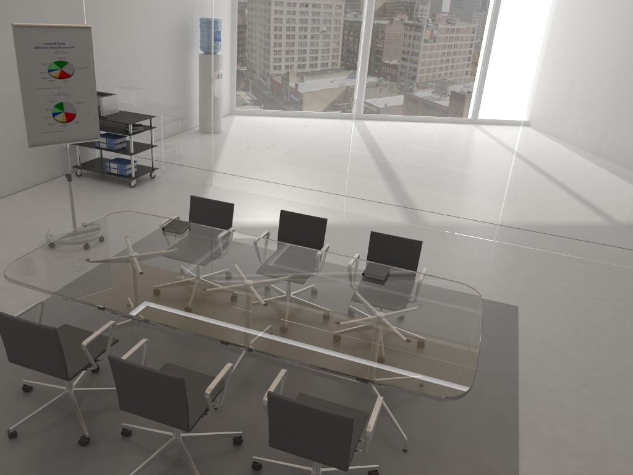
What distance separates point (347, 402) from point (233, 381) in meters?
0.80

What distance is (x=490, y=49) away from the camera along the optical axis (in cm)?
578

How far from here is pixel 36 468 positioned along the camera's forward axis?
9.94ft

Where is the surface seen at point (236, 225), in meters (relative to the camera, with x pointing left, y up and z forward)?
(0.92, 0.14, 6.33)

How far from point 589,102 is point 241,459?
4.89 meters

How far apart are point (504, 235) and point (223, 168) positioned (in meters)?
3.68

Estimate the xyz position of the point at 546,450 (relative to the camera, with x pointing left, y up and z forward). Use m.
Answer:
(-1.45, -1.35, 3.47)

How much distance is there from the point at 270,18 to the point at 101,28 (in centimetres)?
241

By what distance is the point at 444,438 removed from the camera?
3489 millimetres

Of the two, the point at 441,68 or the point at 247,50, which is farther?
the point at 247,50

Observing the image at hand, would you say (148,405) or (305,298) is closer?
(148,405)

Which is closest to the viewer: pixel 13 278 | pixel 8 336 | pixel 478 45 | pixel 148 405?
pixel 148 405

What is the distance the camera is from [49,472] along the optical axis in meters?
3.01

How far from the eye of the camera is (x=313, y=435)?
2595 mm

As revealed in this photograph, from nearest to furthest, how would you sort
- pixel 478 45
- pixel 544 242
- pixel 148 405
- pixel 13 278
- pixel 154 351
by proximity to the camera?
pixel 148 405 → pixel 13 278 → pixel 154 351 → pixel 478 45 → pixel 544 242

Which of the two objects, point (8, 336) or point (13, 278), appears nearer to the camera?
point (8, 336)

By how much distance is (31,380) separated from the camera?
368 centimetres

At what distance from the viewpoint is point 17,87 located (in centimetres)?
642

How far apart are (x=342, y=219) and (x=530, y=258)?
222 centimetres

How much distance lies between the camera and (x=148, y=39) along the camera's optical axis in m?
7.00

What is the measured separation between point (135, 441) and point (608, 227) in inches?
208

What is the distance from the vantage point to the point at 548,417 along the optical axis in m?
3.76

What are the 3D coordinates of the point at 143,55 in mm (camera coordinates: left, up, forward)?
(2249, 2362, 7112)
